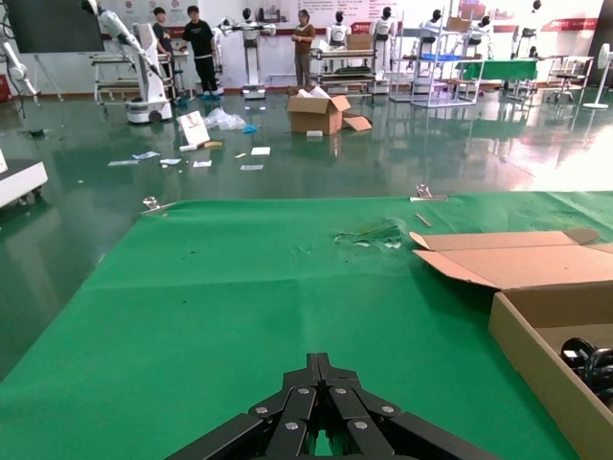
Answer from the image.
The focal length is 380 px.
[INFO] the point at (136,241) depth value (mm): 668
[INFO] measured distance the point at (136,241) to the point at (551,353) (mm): 625
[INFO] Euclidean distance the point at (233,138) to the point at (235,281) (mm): 3640
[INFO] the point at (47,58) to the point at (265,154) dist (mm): 4006
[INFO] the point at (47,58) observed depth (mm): 5185
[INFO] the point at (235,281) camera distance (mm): 545
